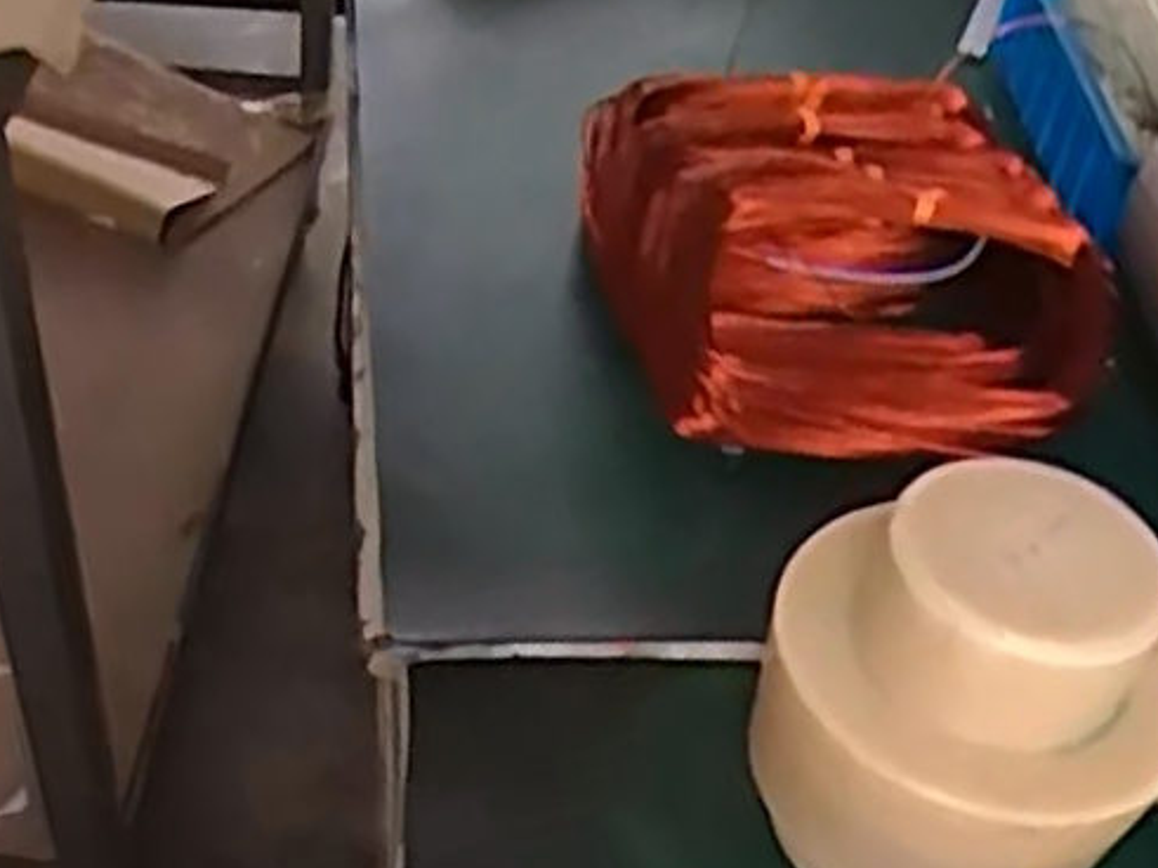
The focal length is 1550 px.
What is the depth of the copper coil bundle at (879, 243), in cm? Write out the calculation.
Edges: (588, 263), (1107, 263)
Physical span ≈ 21.1 cm
Span in pixels = 1107 - 588 = 519 px
Distance = focal length × physical span / span in pixels = 1550 × 21.1 / 519 = 63.0 cm
